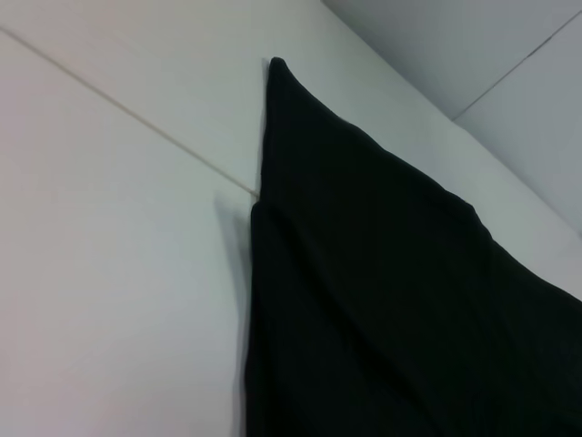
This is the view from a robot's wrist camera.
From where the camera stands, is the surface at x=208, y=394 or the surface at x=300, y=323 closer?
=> the surface at x=208, y=394
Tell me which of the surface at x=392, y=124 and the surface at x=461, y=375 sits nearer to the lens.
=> the surface at x=461, y=375
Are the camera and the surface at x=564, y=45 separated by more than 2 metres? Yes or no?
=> no
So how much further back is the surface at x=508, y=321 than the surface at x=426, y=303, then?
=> ~0.090 metres
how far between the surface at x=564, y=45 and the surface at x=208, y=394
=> ~0.862 metres
